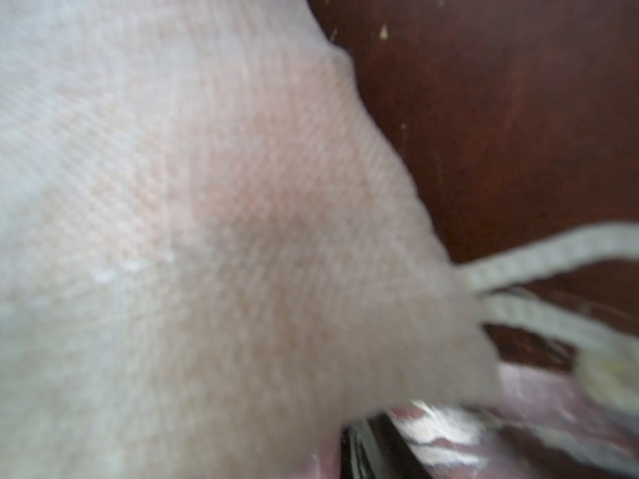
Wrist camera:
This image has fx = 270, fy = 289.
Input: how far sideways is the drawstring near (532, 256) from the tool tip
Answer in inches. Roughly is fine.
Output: From here, 2 inches right.
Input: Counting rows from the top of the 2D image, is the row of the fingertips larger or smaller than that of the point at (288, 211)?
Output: The row number is larger for the fingertips.
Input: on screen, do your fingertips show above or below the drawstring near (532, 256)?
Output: The fingertips appear below the drawstring near (532, 256) in the image.
